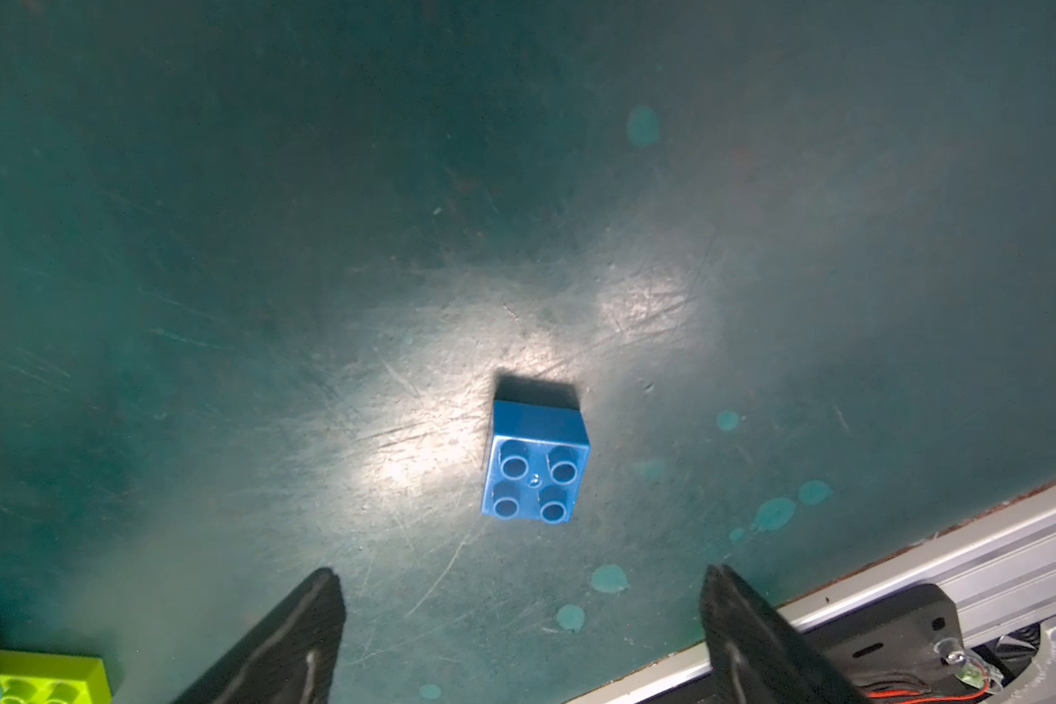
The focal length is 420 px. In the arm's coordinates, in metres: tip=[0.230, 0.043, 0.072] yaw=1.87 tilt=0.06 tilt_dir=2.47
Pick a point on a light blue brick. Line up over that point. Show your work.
Light blue brick: at (539, 436)
Where the gripper would land: (502, 465)
Offset right in the image ≈ 0.013 m
Offset up in the image ≈ 0.008 m
Image right, in the arm's axes = (cos(yaw), sin(yaw)) = (cos(1.87), sin(1.87)) = (-0.295, 0.956)
Image up, in the arm's axes = (-sin(yaw), cos(yaw)) = (-0.956, -0.295)
Move = offset right × image right + offset up × image up = 0.013 × (-0.295, 0.956) + 0.008 × (-0.956, -0.295) = (-0.011, 0.010) m
Goal = tip + move = (0.230, 0.043) + (-0.011, 0.010) = (0.219, 0.053) m
Distance to move = √((-0.011)² + 0.010²) = 0.015 m
Lined up before moving (within 0.02 m)? 0.015 < 0.02, so yes
